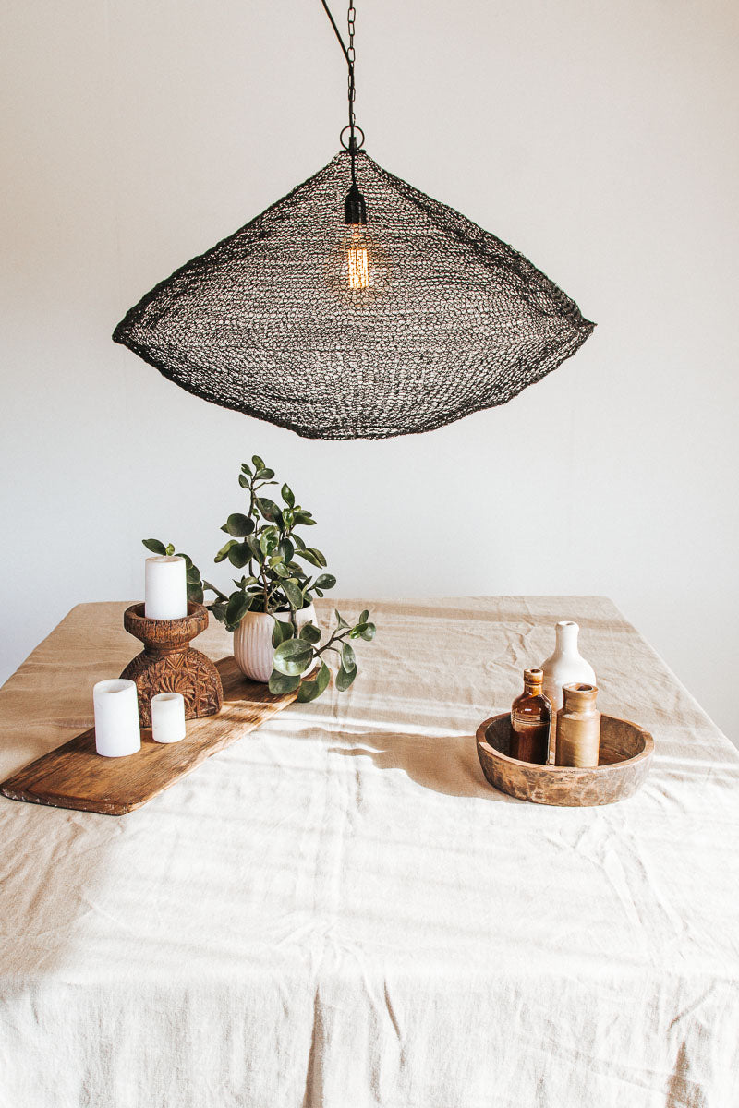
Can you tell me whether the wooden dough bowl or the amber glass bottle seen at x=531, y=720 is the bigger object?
wooden dough bowl
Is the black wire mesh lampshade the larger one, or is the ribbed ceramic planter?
black wire mesh lampshade
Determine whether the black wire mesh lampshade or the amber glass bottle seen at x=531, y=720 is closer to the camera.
amber glass bottle
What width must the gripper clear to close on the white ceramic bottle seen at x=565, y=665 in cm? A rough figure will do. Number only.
8
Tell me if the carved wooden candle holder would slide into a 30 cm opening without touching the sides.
yes
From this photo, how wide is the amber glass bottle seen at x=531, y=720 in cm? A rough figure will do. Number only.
6
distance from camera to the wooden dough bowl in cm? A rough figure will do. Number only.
208
